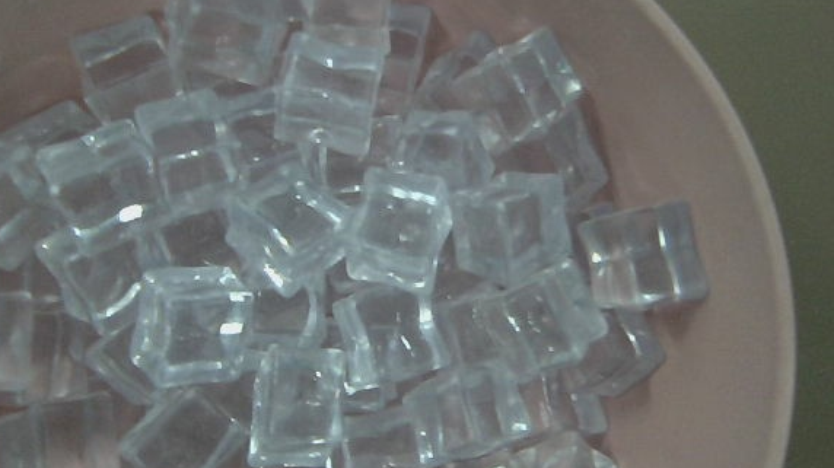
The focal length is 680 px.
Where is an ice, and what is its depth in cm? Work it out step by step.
Pixel: (194, 309)
Endpoints: (192, 268), (192, 382)
Size in pixels = 382 - 268 = 114 px
Actual size ≈ 2.8 cm
Depth = focal length * actual size / size in pixels = 680 * 2.8 / 114 = 16.7 cm
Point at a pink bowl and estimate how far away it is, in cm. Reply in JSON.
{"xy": [699, 436], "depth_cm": 16.6}
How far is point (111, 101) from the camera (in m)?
0.17
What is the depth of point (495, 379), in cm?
17.6
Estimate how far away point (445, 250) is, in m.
0.17
